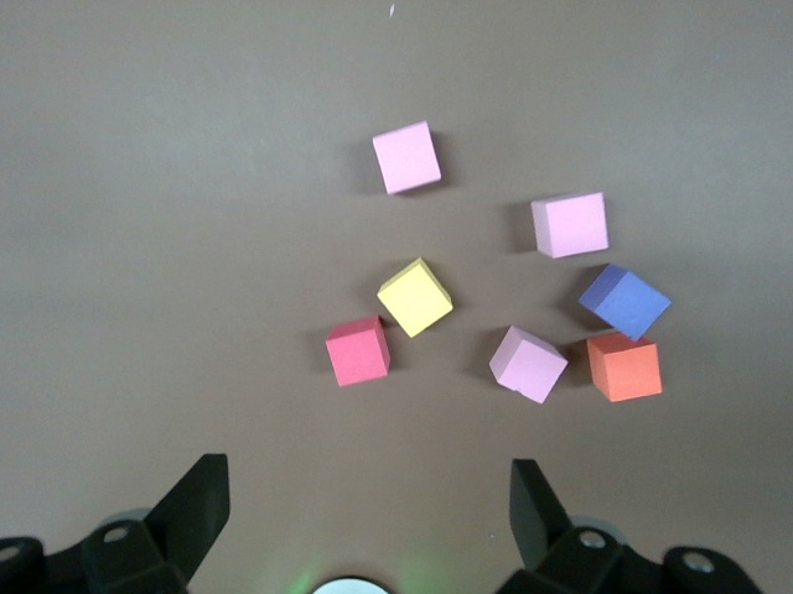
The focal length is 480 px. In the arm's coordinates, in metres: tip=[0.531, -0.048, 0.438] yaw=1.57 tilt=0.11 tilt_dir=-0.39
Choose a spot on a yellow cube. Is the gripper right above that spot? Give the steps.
Yellow cube: at (414, 296)
Going straight down, the gripper lands at: (405, 291)
Offset right in the picture: about 0.010 m
Offset up in the picture: about -0.005 m
Picture right, in the arm's axes = (cos(yaw), sin(yaw)) = (cos(1.57), sin(1.57)) = (0.001, 1.000)
Picture up, in the arm's axes = (-sin(yaw), cos(yaw)) = (-1.000, 0.001)
Move = offset right * picture right + offset up * picture up = 0.010 * (0.001, 1.000) + (-0.005) * (-1.000, 0.001) = (0.005, 0.010) m
New position = tip + move = (0.531, -0.048) + (0.005, 0.010) = (0.536, -0.038) m
Distance to move = sqrt(0.005^2 + 0.010^2) = 0.011 m
Lined up (within 0.02 m)? 0.011 < 0.02, so yes
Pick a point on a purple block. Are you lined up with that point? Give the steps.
Purple block: at (527, 365)
Going straight down, the gripper lands at: (405, 291)
Offset right in the picture: about 0.139 m
Offset up in the picture: about -0.088 m
Picture right, in the arm's axes = (cos(yaw), sin(yaw)) = (cos(1.57), sin(1.57)) = (0.001, 1.000)
Picture up, in the arm's axes = (-sin(yaw), cos(yaw)) = (-1.000, 0.001)
Move = offset right * picture right + offset up * picture up = 0.139 * (0.001, 1.000) + (-0.088) * (-1.000, 0.001) = (0.088, 0.139) m
New position = tip + move = (0.531, -0.048) + (0.088, 0.139) = (0.619, 0.091) m
Distance to move = sqrt(0.088^2 + 0.139^2) = 0.165 m
Lined up (within 0.02 m)? 0.165 >= 0.02, so no
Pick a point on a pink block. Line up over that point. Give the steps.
Pink block: at (405, 154)
Going straight down, the gripper lands at: (405, 291)
Offset right in the picture: about 0.003 m
Offset up in the picture: about 0.149 m
Picture right, in the arm's axes = (cos(yaw), sin(yaw)) = (cos(1.57), sin(1.57)) = (0.001, 1.000)
Picture up, in the arm's axes = (-sin(yaw), cos(yaw)) = (-1.000, 0.001)
Move = offset right * picture right + offset up * picture up = 0.003 * (0.001, 1.000) + 0.149 * (-1.000, 0.001) = (-0.149, 0.003) m
New position = tip + move = (0.531, -0.048) + (-0.149, 0.003) = (0.382, -0.045) m
Distance to move = sqrt((-0.149)^2 + 0.003^2) = 0.149 m
Lined up before the move (within 0.02 m)? 0.149 >= 0.02, so no
